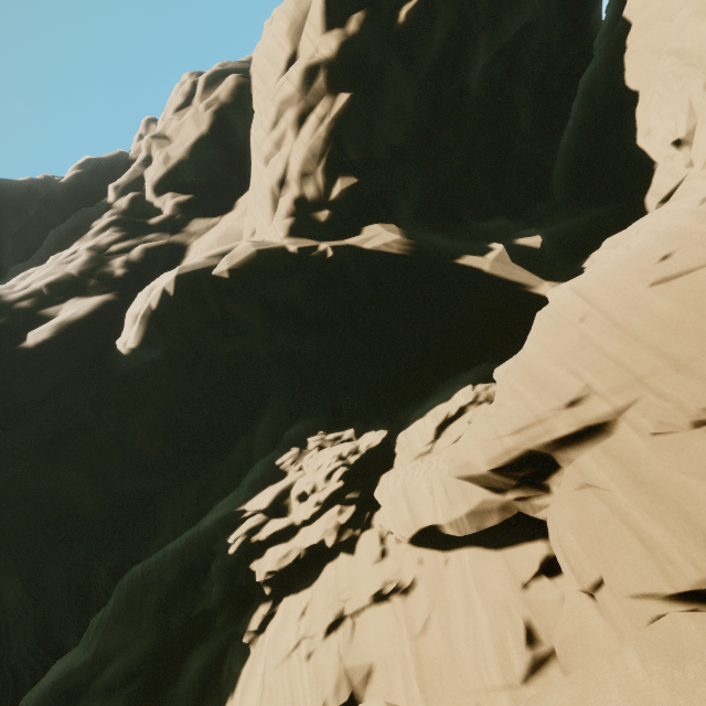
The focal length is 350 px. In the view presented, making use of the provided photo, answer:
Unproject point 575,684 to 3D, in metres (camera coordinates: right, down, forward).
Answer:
(2.66, 3.97, 4.22)

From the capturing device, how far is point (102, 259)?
1292 inches

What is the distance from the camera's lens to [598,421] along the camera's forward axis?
8.02 metres

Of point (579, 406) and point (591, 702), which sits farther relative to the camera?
point (579, 406)

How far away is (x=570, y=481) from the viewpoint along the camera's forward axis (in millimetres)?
7949

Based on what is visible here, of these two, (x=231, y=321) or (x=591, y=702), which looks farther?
(x=231, y=321)

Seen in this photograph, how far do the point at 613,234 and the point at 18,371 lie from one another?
36108 mm

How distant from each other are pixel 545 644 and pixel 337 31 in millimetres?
30717

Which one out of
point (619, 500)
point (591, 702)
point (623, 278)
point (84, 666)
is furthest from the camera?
point (84, 666)

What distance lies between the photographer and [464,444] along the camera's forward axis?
9.72 m

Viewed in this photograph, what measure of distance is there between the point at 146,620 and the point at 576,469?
18696 mm

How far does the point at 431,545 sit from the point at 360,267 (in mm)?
13737

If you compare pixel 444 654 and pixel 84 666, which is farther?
pixel 84 666

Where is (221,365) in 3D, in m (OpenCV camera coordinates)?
(-7.98, 0.77, 21.36)

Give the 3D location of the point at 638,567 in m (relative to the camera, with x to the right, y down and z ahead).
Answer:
(5.13, 3.86, 6.35)

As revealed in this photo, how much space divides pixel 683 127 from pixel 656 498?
48.6ft

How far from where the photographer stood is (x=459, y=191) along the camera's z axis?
2186 centimetres

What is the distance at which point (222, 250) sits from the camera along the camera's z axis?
22719 millimetres

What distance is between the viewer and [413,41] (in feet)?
69.0

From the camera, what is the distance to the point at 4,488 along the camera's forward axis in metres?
21.7

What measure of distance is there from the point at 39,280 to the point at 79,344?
495 inches

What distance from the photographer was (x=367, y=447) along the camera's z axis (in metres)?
15.2

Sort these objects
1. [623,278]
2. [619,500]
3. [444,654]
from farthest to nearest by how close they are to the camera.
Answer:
[623,278] → [444,654] → [619,500]
